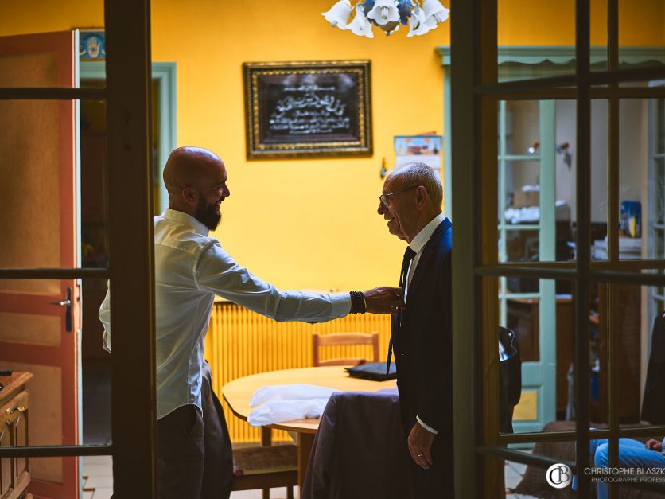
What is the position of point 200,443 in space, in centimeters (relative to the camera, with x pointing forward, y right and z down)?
(242, -41, 60)

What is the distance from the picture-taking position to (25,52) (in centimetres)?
185

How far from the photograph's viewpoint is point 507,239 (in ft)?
7.08

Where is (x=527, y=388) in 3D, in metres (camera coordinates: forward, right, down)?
(1.92, 0.48, 0.34)

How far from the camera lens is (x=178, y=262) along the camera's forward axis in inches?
94.8

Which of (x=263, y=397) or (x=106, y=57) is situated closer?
(x=106, y=57)

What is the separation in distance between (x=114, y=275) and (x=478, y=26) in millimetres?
1007

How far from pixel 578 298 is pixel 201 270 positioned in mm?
1182

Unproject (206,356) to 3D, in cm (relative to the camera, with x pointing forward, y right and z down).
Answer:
(508, -82, 70)

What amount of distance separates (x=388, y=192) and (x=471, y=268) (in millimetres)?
854

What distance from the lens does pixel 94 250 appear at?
187cm

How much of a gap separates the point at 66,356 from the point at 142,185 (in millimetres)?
603

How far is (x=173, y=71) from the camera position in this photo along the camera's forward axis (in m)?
5.09

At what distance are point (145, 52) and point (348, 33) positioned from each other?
11.7 ft

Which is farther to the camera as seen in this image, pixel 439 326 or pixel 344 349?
pixel 344 349

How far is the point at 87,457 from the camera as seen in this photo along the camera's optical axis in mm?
1834

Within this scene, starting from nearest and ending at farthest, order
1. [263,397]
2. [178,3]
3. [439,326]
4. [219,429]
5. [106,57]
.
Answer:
[106,57] → [439,326] → [219,429] → [263,397] → [178,3]

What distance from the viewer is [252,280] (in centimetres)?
244

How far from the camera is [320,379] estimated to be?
3.64m

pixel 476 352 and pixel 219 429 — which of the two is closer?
pixel 476 352

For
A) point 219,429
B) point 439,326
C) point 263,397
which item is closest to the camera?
point 439,326

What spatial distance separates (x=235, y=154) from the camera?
5188mm

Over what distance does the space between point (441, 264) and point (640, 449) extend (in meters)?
0.74
